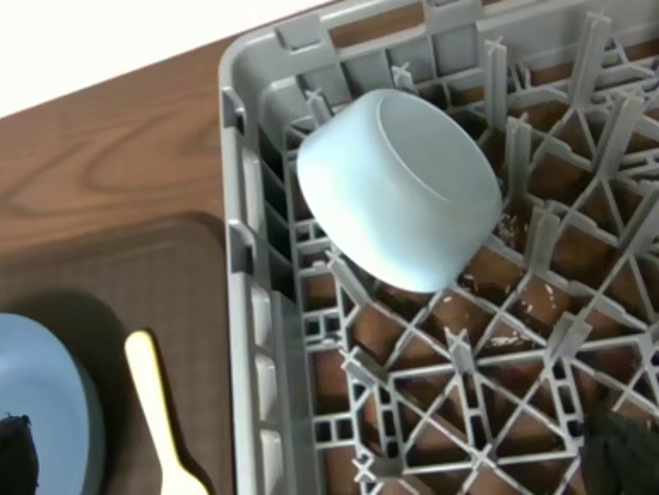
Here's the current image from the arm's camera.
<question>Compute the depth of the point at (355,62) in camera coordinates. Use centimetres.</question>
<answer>Maybe 38.4cm.</answer>
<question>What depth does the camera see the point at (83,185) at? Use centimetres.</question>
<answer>Its depth is about 48.4cm.</answer>
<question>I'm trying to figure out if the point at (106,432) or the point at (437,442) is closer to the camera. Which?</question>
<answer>The closer one is the point at (437,442).</answer>
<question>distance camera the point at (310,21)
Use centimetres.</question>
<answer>Around 35.3cm.</answer>
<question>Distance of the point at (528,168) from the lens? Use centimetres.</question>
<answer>34.1cm, roughly.</answer>
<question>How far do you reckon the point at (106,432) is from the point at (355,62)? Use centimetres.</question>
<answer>Around 31.4cm, point to point.</answer>
